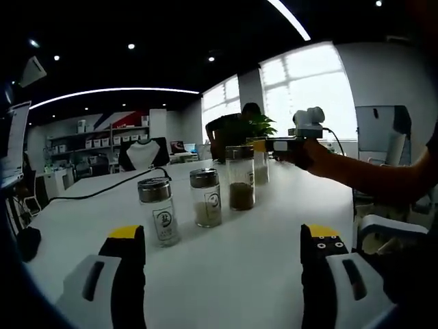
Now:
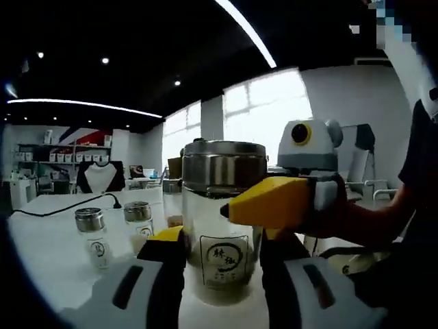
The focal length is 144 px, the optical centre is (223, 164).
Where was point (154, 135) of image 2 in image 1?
[192, 111]
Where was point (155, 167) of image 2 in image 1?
[196, 142]
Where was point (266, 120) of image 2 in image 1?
[306, 93]
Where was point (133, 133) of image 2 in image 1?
[170, 111]
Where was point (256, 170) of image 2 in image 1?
moved
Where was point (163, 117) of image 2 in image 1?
[200, 93]
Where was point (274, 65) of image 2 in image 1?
[308, 38]
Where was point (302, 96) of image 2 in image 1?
[339, 70]
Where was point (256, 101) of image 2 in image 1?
[294, 74]
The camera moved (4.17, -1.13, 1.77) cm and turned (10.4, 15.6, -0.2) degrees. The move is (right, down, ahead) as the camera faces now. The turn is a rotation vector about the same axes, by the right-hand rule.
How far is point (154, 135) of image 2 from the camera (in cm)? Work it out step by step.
Same point in image 1: (192, 111)
Lens distortion: too large to triangulate
Depth ~ 443.1 cm
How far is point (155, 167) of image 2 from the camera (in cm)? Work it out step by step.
Same point in image 1: (196, 142)
Lens distortion: too large to triangulate
Depth ~ 429.3 cm
